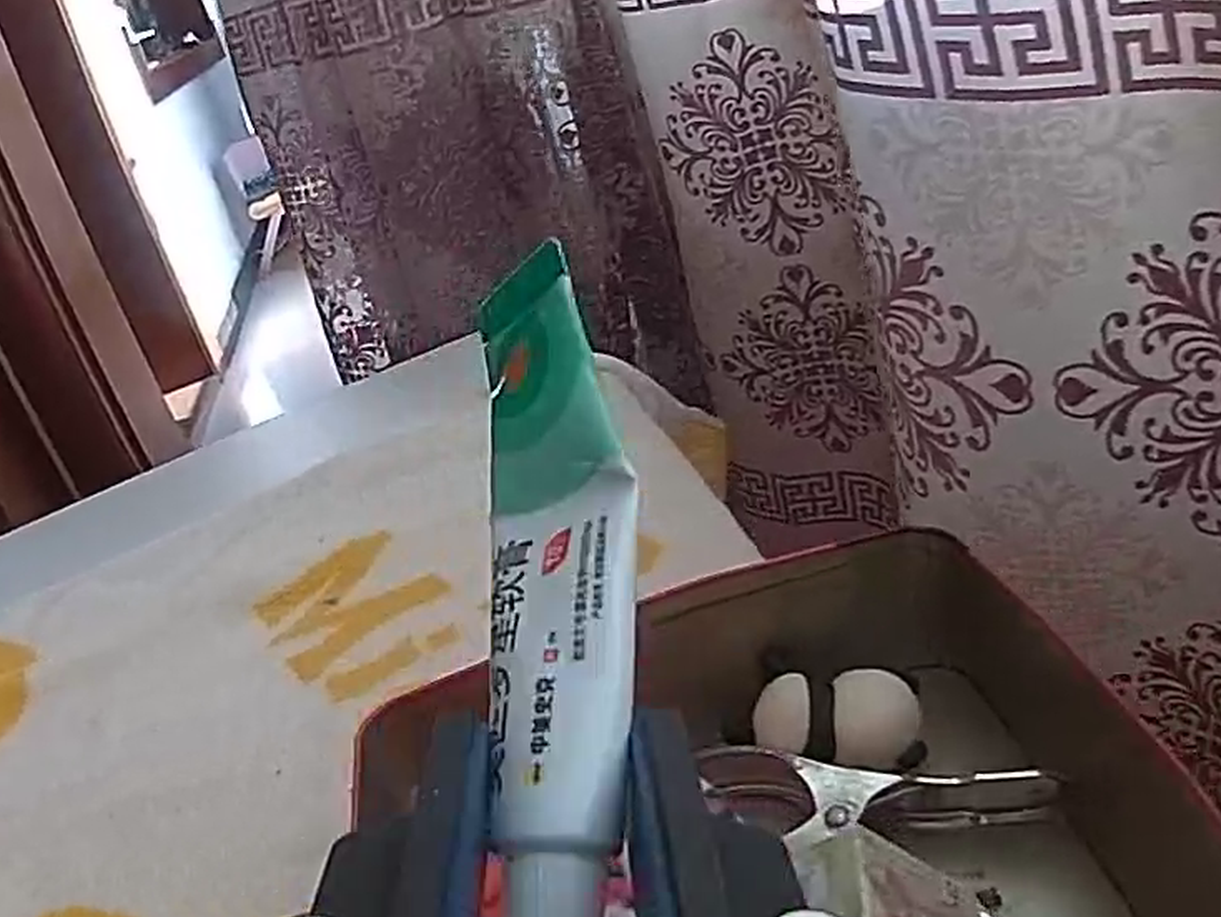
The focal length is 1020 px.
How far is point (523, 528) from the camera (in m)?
0.14
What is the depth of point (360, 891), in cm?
8.6
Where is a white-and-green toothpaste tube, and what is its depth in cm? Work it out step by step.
Position in the image: (556, 463)
Edges: (491, 608), (634, 604)
Size in the image = sqrt((634 - 491)^2 + (608 - 604)^2) = 143 px
Real size ≈ 1.9 cm
Distance from the camera = focal length * real size / size in the image = 1020 * 1.9 / 143 = 13.6 cm
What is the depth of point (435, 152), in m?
0.64
